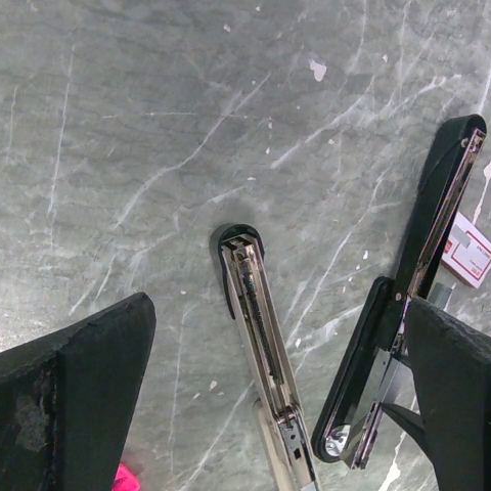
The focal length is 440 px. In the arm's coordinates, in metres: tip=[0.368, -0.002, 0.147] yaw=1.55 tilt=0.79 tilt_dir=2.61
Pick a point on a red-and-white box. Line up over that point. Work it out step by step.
Red-and-white box: pixel (470, 256)
Going straight down, the gripper lands at: (186, 231)
Error right in the image ≈ 0.232 m
Error up in the image ≈ -0.035 m
Image right, in the arm's axes = (cos(yaw), sin(yaw)) = (cos(1.55), sin(1.55)) = (0.021, 1.000)
Image up, in the arm's axes = (-sin(yaw), cos(yaw)) = (-1.000, 0.021)
Move = error right · image right + error up · image up = 0.232 · (0.021, 1.000) + (-0.035) · (-1.000, 0.021) = (0.040, 0.231) m
Goal = tip + move = (0.368, -0.002) + (0.040, 0.231) = (0.408, 0.229) m
Distance to move = √(0.040² + 0.231²) = 0.234 m
Lined up already (within 0.02 m)? 0.234 ≥ 0.02, so no
